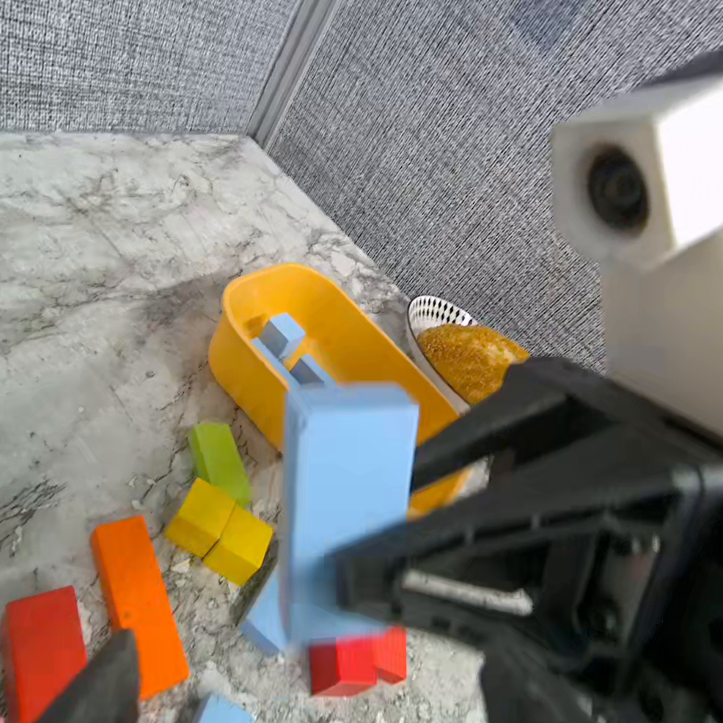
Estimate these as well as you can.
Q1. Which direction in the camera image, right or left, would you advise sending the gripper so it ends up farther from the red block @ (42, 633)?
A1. right

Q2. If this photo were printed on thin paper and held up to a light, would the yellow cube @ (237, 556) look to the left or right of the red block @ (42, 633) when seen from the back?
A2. left

